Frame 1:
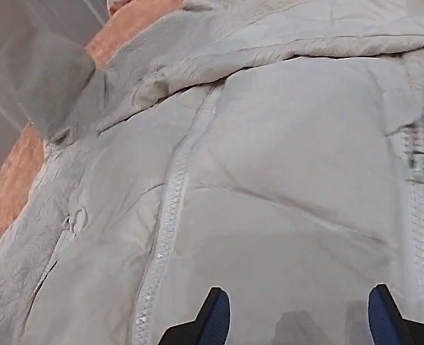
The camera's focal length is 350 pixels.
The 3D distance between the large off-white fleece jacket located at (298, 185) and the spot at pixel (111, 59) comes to 45.9 cm.
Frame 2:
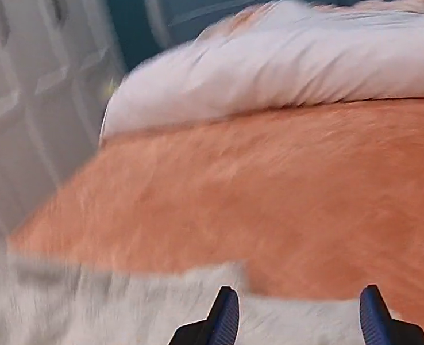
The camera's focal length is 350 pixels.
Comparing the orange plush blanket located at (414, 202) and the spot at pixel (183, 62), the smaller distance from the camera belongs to the orange plush blanket located at (414, 202).
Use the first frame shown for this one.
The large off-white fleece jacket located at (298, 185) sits 18.1 cm from the camera.
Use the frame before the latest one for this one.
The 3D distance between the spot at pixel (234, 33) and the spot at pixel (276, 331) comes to 33.1 cm.
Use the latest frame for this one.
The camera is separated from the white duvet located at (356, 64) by 73.3 cm.
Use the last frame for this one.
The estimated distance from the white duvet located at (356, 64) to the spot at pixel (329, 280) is 57.4 cm.
